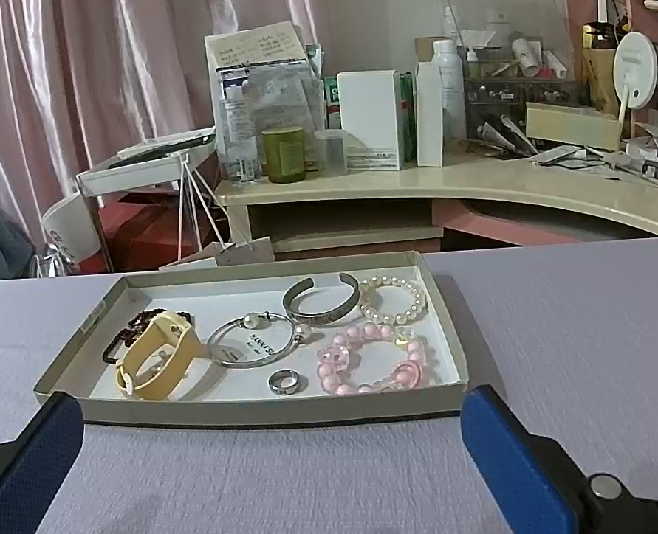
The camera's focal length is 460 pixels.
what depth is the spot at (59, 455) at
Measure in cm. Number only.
7.7
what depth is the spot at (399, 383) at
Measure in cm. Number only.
28.6
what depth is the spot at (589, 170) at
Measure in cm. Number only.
76.6
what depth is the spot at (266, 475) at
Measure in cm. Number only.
23.9
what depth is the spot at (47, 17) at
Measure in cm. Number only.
83.8
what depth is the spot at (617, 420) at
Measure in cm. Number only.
23.9
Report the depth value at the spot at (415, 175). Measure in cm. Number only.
80.2
